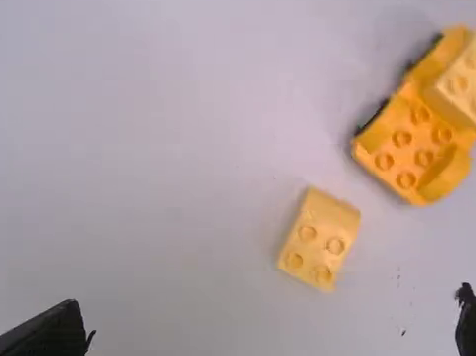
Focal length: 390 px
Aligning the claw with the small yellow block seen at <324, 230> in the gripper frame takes 0.028 m to the right and 0.042 m down.
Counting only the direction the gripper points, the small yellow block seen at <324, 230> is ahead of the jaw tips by 0.102 m.
